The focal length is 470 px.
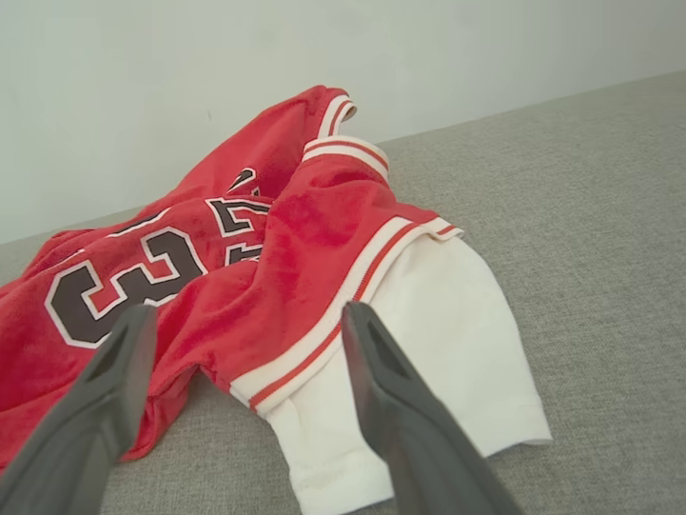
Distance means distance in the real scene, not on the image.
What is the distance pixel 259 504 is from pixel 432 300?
0.359 feet

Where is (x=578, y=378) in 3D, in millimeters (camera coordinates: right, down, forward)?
(88, 46, 185)

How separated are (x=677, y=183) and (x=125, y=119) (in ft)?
1.830

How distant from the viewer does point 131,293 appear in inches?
8.92

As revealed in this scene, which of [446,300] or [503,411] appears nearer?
[503,411]

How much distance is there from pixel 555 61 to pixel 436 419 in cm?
59.7

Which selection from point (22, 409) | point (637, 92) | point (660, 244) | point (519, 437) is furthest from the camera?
point (637, 92)

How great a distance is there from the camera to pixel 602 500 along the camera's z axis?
0.490 feet

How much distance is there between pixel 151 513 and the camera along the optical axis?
164 mm

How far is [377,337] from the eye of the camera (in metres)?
0.100

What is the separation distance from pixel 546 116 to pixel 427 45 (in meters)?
0.209

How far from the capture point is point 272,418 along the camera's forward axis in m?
0.173

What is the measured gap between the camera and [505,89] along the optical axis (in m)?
0.589

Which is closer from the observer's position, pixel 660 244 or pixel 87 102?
pixel 660 244

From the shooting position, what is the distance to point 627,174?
0.969 feet

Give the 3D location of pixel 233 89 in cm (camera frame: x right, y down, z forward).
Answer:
(-13.3, -20.2, 56.7)

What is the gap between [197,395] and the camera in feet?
0.673

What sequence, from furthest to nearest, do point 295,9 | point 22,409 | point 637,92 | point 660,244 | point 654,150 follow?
point 295,9
point 637,92
point 654,150
point 660,244
point 22,409

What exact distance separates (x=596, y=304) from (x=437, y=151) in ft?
0.662

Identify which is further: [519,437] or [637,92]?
[637,92]

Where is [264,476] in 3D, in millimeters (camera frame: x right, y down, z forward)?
(-30, 85, 170)

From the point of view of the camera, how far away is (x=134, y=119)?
574 mm

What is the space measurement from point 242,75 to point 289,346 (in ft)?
1.490
